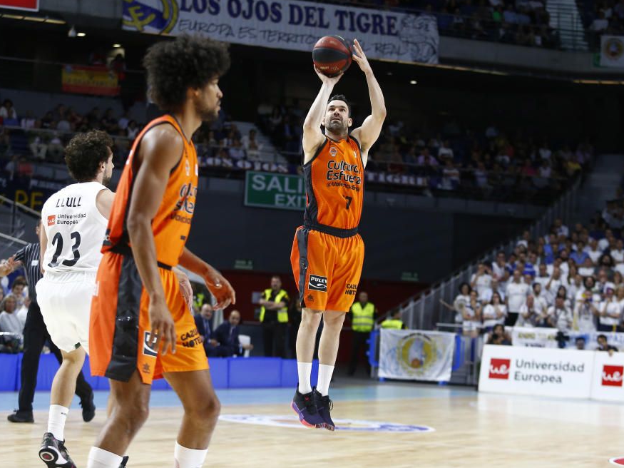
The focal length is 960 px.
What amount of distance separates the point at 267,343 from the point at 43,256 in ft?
43.6

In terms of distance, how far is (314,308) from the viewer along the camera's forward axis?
7.39 metres

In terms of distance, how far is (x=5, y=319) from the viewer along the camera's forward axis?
47.5 feet

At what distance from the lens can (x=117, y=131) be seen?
24477 mm

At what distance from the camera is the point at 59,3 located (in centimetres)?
2293

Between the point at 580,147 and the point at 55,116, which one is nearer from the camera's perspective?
the point at 55,116

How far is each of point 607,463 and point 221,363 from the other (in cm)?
923

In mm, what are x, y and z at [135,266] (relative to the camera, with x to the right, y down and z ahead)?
(-803, 148, 4380)

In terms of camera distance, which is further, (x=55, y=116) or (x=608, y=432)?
(x=55, y=116)

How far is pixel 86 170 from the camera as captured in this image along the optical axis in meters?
6.23

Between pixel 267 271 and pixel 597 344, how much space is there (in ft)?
31.8

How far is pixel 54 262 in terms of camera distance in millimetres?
6410

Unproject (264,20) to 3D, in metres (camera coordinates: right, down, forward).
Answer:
(-1.23, -5.49, 24.69)

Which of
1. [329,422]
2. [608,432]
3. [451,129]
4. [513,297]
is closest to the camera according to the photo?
[329,422]

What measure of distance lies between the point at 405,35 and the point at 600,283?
900cm

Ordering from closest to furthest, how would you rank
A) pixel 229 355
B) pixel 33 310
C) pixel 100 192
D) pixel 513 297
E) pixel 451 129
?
pixel 100 192 → pixel 33 310 → pixel 229 355 → pixel 513 297 → pixel 451 129

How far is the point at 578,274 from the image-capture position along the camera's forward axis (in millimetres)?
21333

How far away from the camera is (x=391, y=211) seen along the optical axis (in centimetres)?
2618

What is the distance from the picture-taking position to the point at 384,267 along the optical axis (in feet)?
87.6

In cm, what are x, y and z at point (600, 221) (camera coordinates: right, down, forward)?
(763, -33, 2536)

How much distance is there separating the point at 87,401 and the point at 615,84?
24021 mm

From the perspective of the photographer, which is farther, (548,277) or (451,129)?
(451,129)

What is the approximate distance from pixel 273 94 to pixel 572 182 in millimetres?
9454
